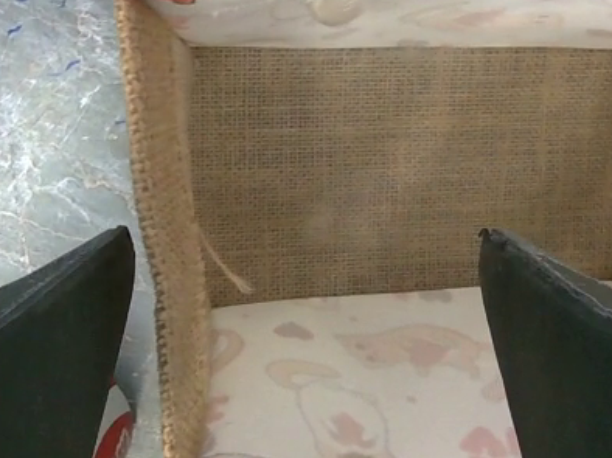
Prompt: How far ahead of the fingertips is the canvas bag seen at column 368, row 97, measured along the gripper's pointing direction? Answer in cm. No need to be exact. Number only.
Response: 12

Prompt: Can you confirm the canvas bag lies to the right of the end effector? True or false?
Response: true

